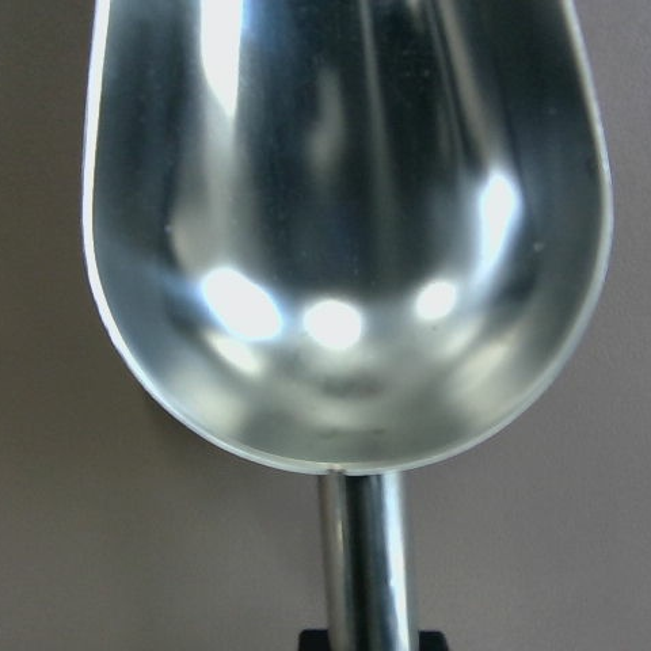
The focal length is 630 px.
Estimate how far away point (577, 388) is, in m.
0.168
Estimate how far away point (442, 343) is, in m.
0.132
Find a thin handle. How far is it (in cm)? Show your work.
Location: (372, 609)
Opposite edges: (326, 565), (408, 559)
Apparent span = √((408 − 326)² + (565 − 559)²) = 82 px
Actual span ≈ 1.6 cm
Distance from the camera = focal length × actual span / apparent span = 630 × 1.6 / 82 = 12.3 cm
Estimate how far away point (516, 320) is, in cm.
13.3
